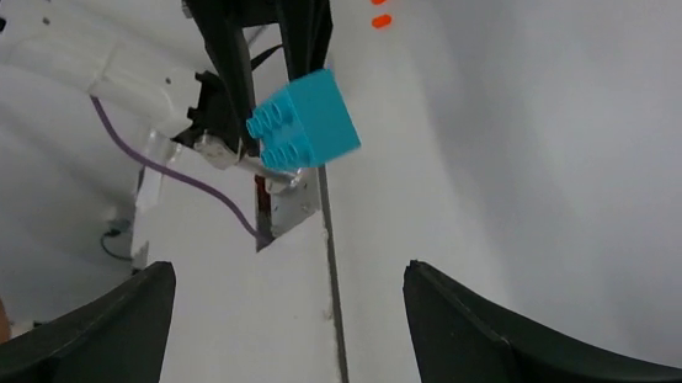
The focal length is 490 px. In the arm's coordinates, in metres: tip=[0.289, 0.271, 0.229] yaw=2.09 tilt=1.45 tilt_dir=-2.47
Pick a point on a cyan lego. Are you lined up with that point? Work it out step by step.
Cyan lego: at (303, 126)
Where the gripper would land, going straight down: (626, 363)
Error right in the image ≈ 0.004 m
Error up in the image ≈ 0.056 m
Image right, in the arm's axes = (cos(yaw), sin(yaw)) = (cos(2.09), sin(2.09)) = (-0.496, 0.868)
Image up, in the arm's axes = (-sin(yaw), cos(yaw)) = (-0.868, -0.496)
Move = error right × image right + error up × image up = 0.004 × (-0.496, 0.868) + 0.056 × (-0.868, -0.496) = (-0.051, -0.024) m
Target = tip + move = (0.289, 0.271) + (-0.051, -0.024) = (0.238, 0.247) m
Distance to move = √((-0.051)² + (-0.024)²) = 0.056 m
Lined up (within 0.02 m)? 0.056 ≥ 0.02, so no
